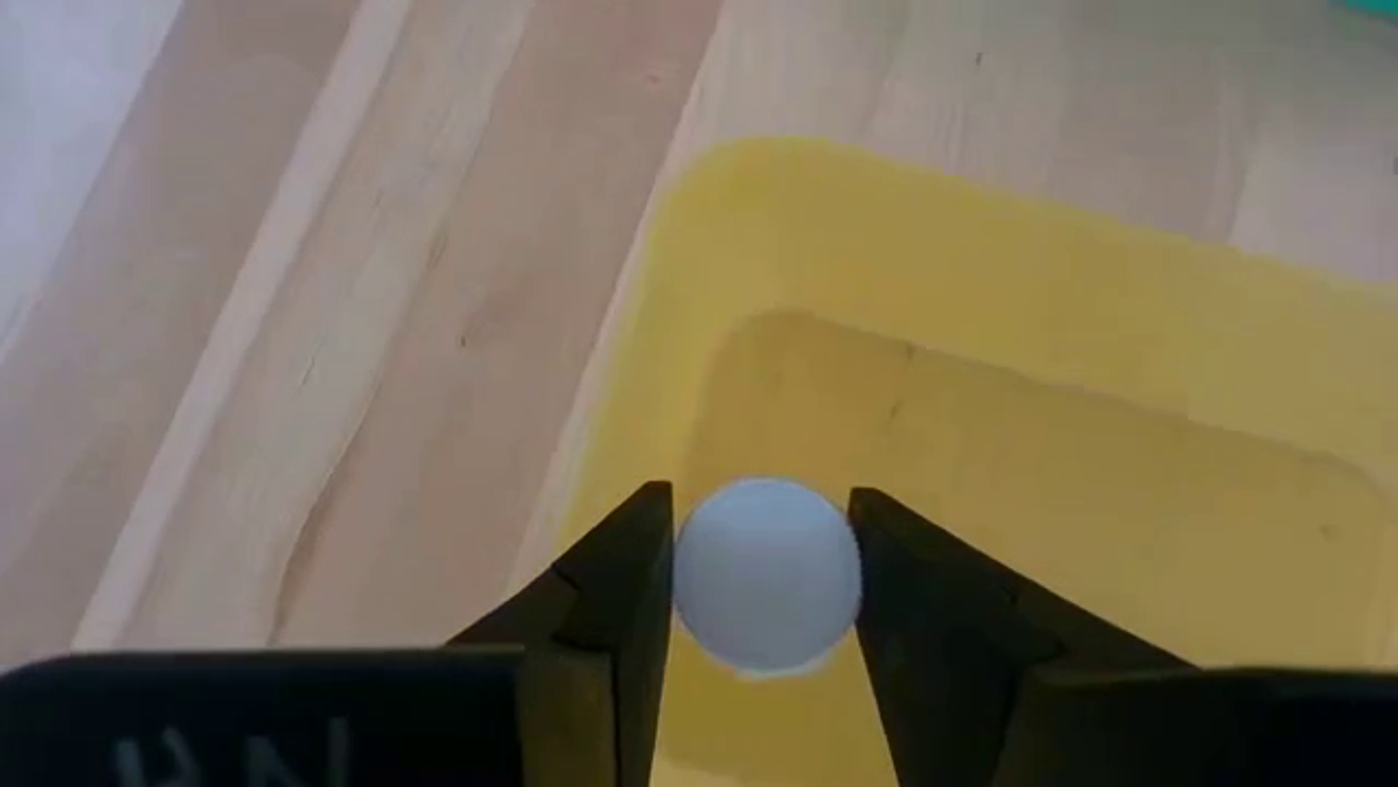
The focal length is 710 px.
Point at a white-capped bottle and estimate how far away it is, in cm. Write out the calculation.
Position in the image: (763, 573)
Opposite edges: (767, 477), (767, 676)
Apparent span = 676 - 477 = 199 px
Actual span ≈ 2.6 cm
Distance = focal length * actual span / apparent span = 710 * 2.6 / 199 = 9.3 cm
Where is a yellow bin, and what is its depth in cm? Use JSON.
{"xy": [1027, 263], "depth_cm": 17.7}
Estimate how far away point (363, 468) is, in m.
0.175
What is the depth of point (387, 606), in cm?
17.1
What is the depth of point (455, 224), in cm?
18.4
